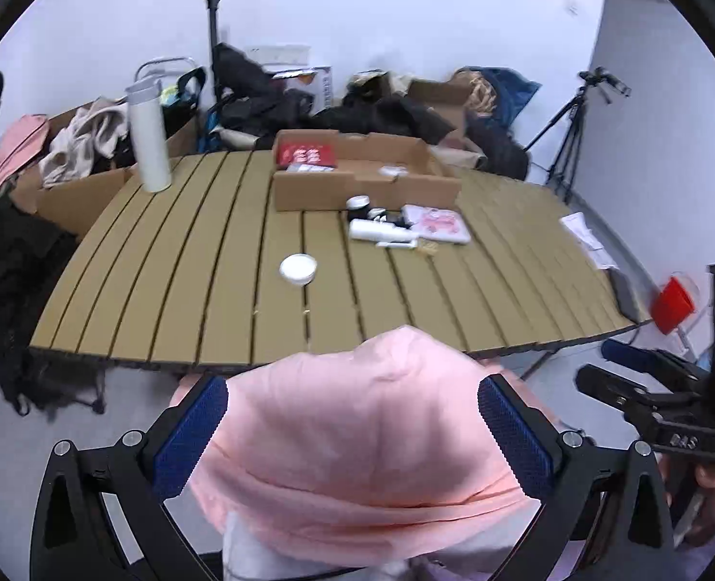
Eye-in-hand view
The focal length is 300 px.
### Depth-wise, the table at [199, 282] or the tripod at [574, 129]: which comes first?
Should be the table.

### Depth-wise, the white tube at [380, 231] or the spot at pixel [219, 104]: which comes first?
Should be the white tube at [380, 231].

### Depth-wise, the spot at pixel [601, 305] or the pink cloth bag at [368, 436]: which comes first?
Should be the pink cloth bag at [368, 436].

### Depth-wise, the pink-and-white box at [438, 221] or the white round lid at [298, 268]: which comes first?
Should be the white round lid.

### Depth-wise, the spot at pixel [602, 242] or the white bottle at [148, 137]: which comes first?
Should be the white bottle at [148, 137].

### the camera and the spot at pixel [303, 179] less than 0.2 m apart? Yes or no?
No

